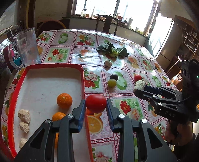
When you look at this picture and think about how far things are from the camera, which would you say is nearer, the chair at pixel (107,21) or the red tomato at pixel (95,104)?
The red tomato.
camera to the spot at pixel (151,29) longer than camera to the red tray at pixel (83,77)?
Yes.
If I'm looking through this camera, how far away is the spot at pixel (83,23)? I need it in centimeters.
115 centimeters.
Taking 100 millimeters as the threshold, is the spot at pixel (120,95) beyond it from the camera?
Yes.
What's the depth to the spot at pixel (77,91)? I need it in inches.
8 inches.
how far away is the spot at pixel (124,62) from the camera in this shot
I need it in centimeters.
35 centimeters.
